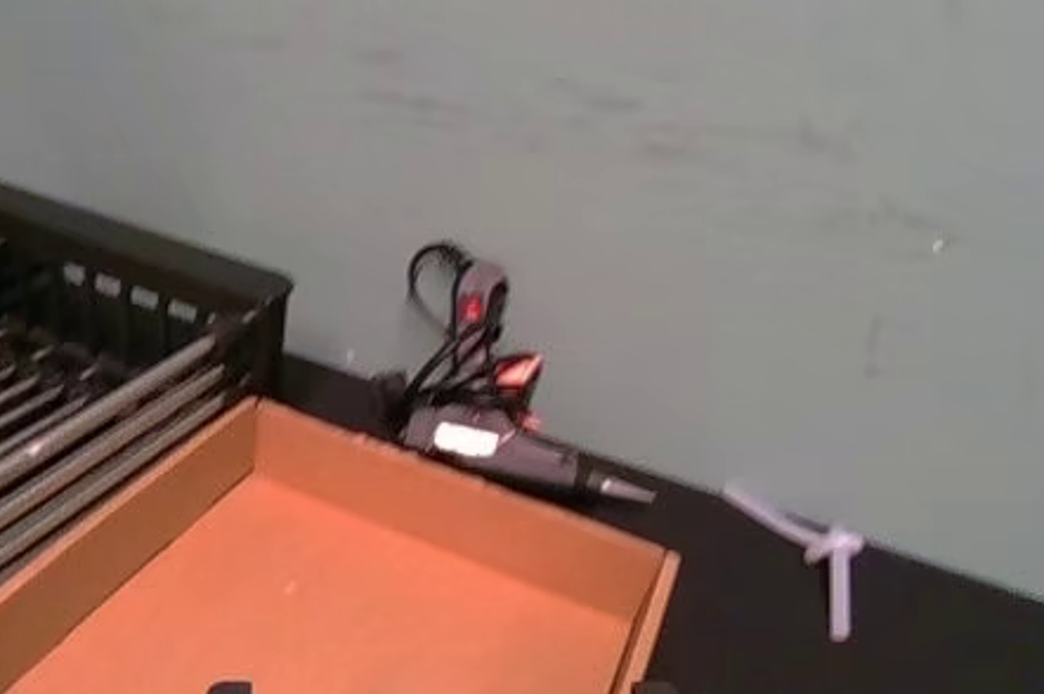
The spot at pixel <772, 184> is 6.3 inches above the tabletop.
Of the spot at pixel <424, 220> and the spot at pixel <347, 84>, the spot at pixel <347, 84> is higher.
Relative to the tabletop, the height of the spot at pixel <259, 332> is 2.8 inches.
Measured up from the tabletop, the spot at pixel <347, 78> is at 6.4 inches.
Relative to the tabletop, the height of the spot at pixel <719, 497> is 0.0 inches.
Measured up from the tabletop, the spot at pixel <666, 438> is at 0.9 inches.
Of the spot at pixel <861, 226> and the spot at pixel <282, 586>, the spot at pixel <282, 586> is lower.
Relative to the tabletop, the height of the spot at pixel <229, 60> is 6.2 inches.
